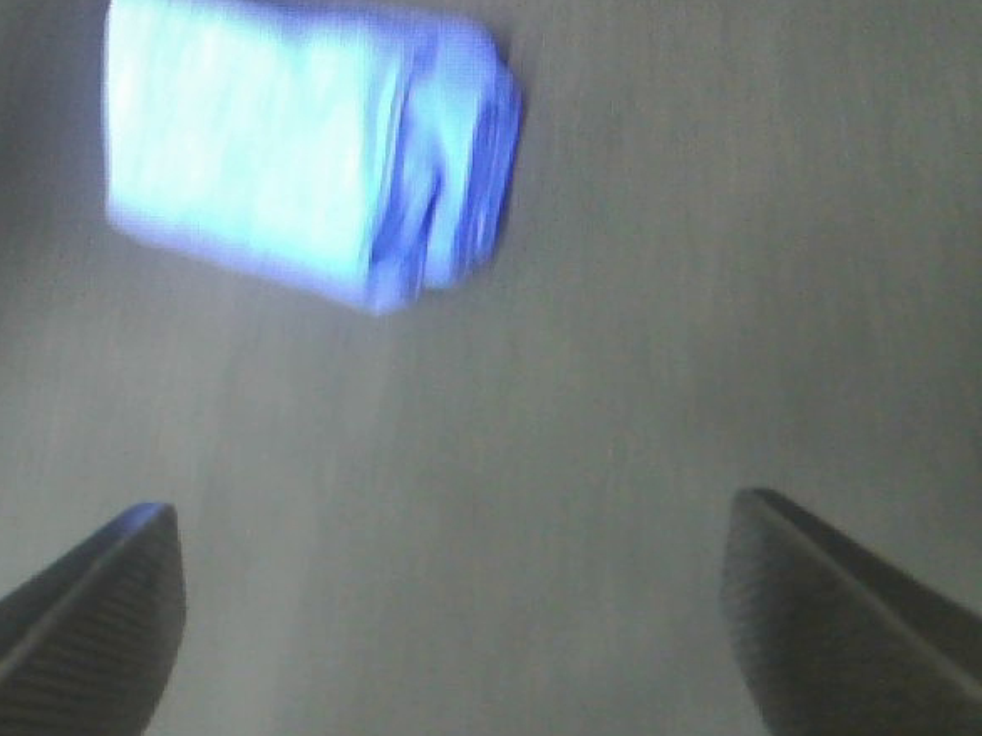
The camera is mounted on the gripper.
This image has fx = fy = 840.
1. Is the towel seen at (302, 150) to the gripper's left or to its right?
left
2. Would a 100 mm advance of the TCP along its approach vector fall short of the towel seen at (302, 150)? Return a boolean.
True
